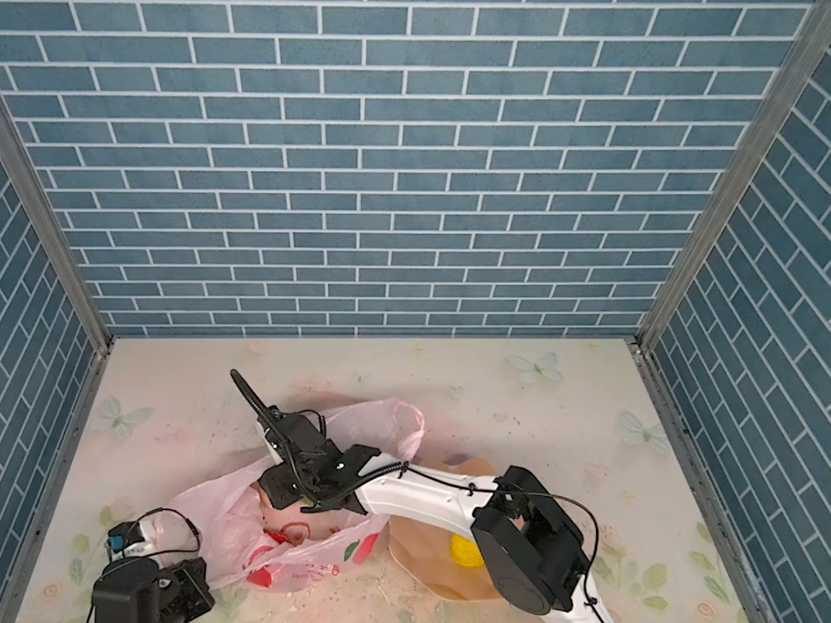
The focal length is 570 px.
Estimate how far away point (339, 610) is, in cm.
87.4
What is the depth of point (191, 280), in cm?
115.5
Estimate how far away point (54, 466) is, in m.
1.087
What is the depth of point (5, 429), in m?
0.930
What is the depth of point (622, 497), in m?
0.998
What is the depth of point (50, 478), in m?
1.071
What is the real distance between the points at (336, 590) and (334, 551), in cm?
14.0
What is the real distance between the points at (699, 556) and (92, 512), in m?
1.007
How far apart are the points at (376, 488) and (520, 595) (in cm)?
19.4
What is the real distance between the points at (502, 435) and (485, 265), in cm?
33.3
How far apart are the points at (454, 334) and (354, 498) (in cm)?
66.5
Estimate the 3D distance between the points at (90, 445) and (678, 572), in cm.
104.5
